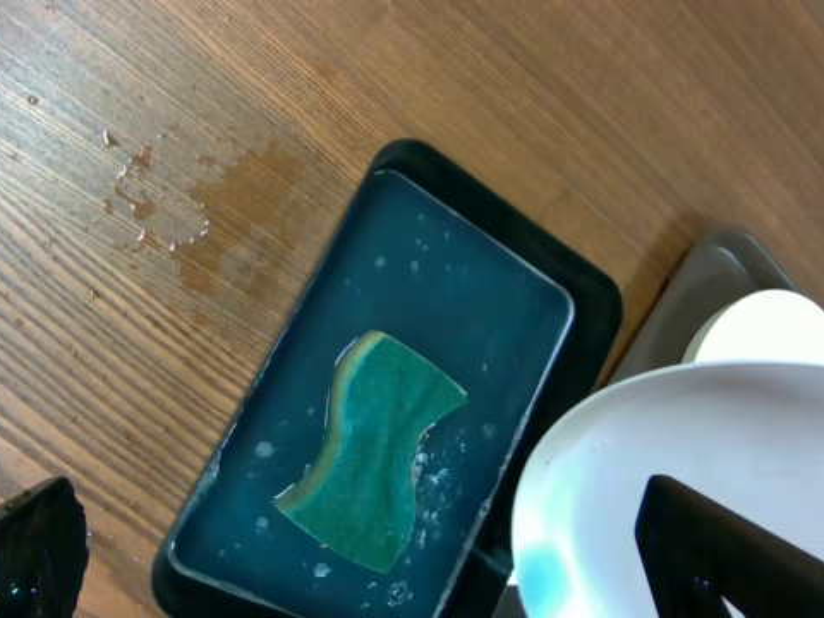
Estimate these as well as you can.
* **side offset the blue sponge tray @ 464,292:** 64 mm right
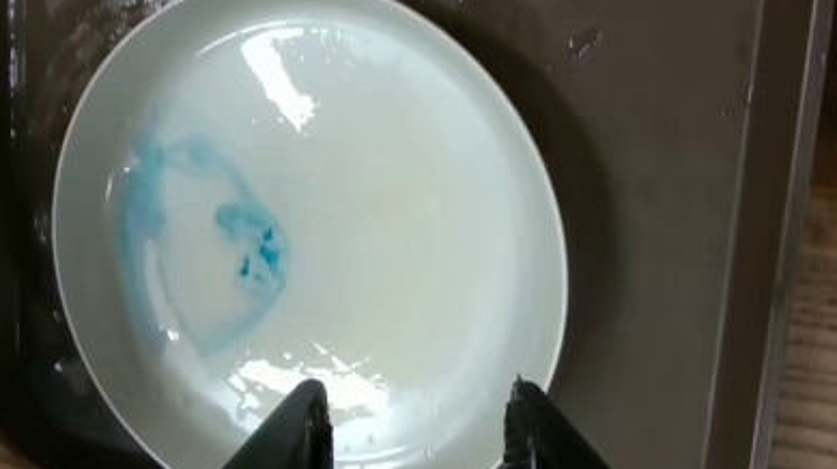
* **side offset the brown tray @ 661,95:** 71 mm right
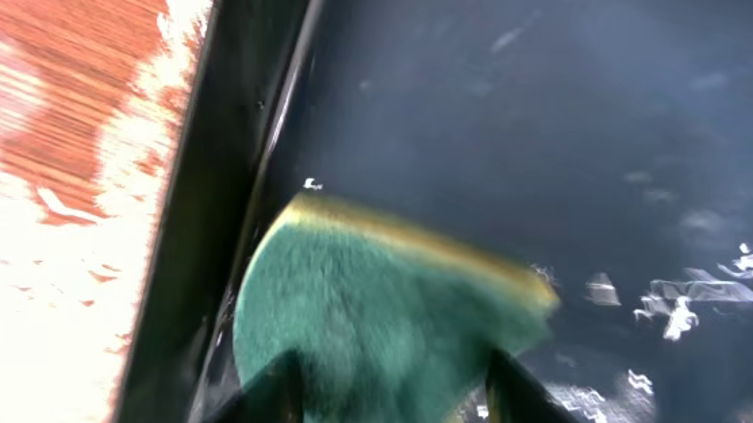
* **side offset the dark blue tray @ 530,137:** 36 mm right
